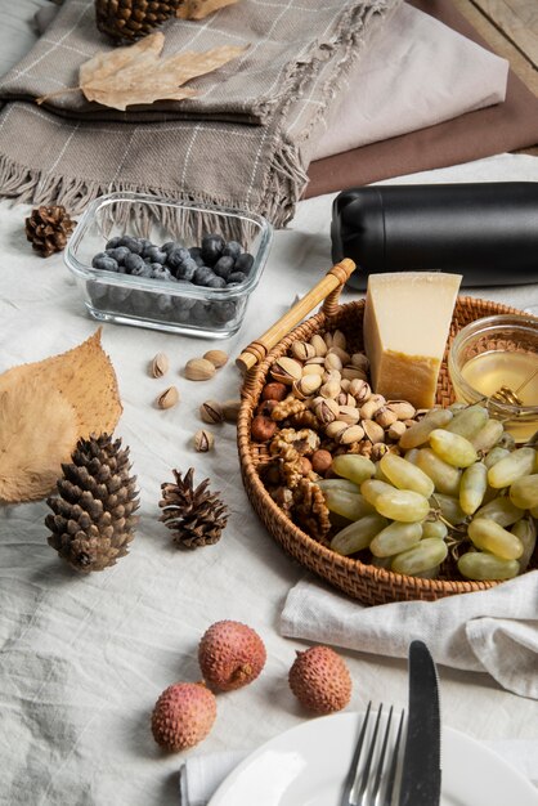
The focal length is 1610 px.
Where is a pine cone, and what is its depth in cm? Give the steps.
Location: (94, 505)
Endpoints: (84, 572), (104, 434)
Size in the image = sqrt((104 - 84)^2 + (572 - 434)^2) = 139 px
True size ≈ 8.0 cm
Depth = focal length * true size / size in the image = 1610 * 8.0 / 139 = 92.7 cm
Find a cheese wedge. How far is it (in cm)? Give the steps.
Location: (408, 332)
Endpoints: (402, 399), (415, 272)
Size in the image = sqrt((415 - 402)^2 + (399 - 272)^2) = 128 px
True size ≈ 8.3 cm
Depth = focal length * true size / size in the image = 1610 * 8.3 / 128 = 104.4 cm
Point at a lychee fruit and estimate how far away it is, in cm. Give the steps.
Location: (183, 715)
Endpoints: (161, 746), (204, 685)
Size in the image = sqrt((204 - 161)^2 + (746 - 685)^2) = 75 px
True size ≈ 3.9 cm
Depth = focal length * true size / size in the image = 1610 * 3.9 / 75 = 83.7 cm
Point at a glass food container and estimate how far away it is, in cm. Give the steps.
Location: (166, 289)
Endpoints: (66, 250), (259, 276)
Size in the image = sqrt((259 - 66)^2 + (276 - 250)^2) = 195 px
True size ≈ 13.8 cm
Depth = focal length * true size / size in the image = 1610 * 13.8 / 195 = 113.9 cm
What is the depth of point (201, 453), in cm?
104.2
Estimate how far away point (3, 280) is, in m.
1.189
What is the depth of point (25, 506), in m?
0.995
